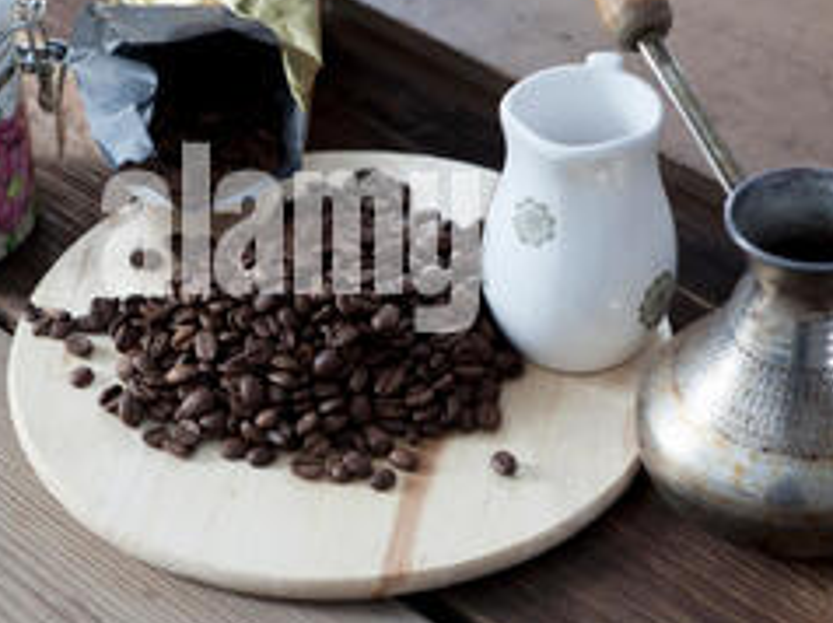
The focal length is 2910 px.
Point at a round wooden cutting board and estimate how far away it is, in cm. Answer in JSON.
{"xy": [292, 509], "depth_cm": 91.9}
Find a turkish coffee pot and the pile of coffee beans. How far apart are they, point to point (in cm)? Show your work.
Turkish coffee pot: pixel (792, 320), depth ≈ 87.6 cm
Pile of coffee beans: pixel (295, 369), depth ≈ 94.5 cm
Offset in the image plane ≈ 15.0 cm
Depth offset = 94.5 - 87.6 = 6.9 cm
Straight-line distance = √(offset in the image plane² + depth offset²) = √(15.0² + 6.9²) = 16.5 cm
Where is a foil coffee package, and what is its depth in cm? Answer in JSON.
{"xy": [208, 19], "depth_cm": 100.8}
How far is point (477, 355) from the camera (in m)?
0.960
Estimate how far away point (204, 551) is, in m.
0.906
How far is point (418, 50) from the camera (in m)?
1.122
